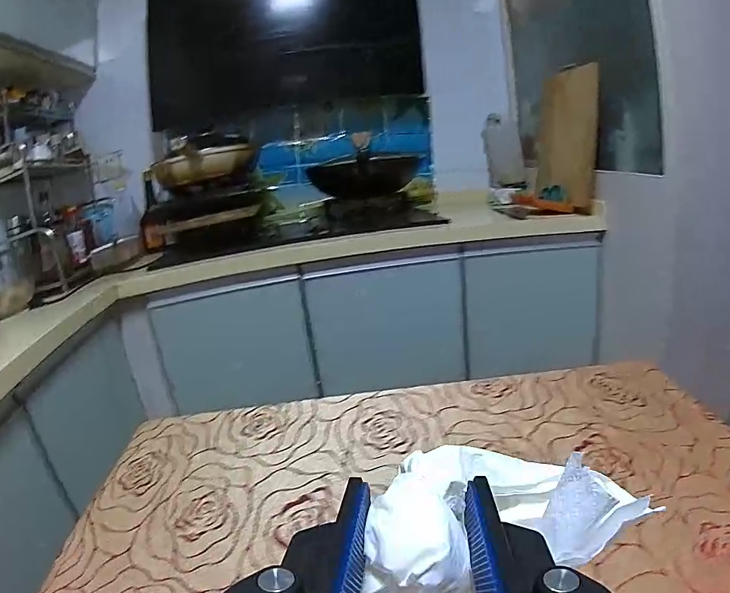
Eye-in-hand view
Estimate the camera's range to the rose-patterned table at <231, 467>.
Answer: approx. 0.4 metres
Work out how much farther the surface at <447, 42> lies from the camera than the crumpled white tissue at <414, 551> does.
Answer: approx. 1.3 metres
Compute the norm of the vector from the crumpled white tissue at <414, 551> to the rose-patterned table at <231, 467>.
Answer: approx. 0.4 metres
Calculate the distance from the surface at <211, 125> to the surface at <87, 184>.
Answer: approx. 0.5 metres
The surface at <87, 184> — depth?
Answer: approx. 1.3 metres
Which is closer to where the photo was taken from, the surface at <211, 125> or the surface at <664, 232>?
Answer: the surface at <664, 232>
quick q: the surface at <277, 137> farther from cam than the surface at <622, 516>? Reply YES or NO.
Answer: YES
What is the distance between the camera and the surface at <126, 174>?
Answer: approx. 1.4 metres
